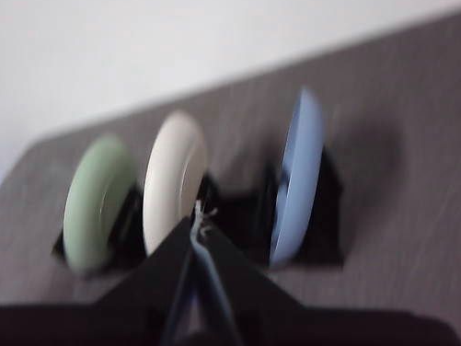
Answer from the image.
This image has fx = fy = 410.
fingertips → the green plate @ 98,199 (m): 0.432
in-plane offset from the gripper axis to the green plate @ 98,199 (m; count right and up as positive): -0.128, -0.188
